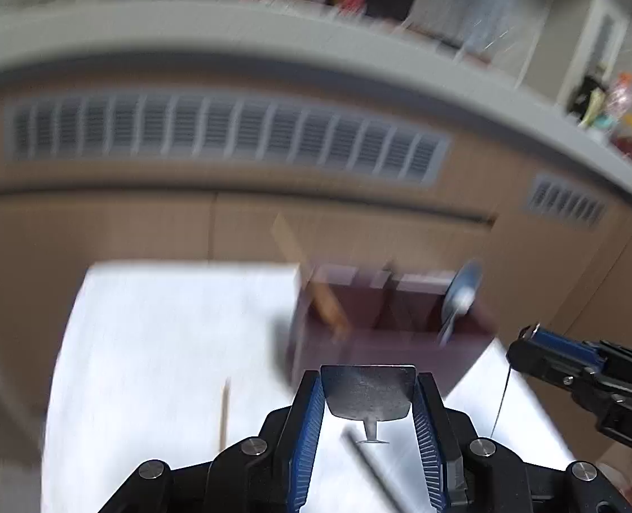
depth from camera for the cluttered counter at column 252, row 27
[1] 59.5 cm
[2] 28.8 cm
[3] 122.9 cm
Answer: 2
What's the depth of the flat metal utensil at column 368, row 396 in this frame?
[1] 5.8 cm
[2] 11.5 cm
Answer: 2
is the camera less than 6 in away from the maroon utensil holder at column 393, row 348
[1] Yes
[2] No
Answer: 2
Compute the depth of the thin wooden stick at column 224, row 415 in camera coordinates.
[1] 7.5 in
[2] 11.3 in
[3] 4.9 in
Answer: 2
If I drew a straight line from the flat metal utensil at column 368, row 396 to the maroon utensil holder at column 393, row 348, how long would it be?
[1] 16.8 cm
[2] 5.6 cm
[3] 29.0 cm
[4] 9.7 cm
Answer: 1
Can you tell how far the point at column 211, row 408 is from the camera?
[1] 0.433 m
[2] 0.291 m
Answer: 2
